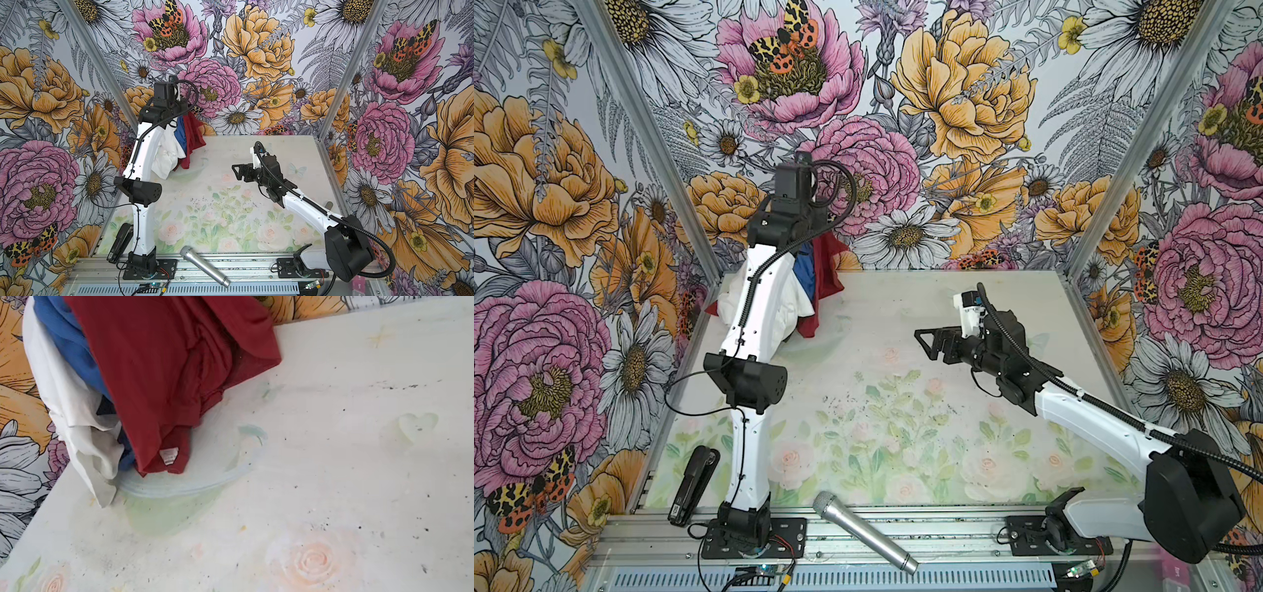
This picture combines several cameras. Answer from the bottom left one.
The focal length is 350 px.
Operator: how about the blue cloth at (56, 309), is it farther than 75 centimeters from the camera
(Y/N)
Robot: N
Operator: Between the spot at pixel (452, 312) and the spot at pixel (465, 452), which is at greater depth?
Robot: That's the spot at pixel (452, 312).
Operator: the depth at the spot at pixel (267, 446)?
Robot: About 42.7 centimeters from the camera.
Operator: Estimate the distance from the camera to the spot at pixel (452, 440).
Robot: It's roughly 32.0 centimeters from the lens.
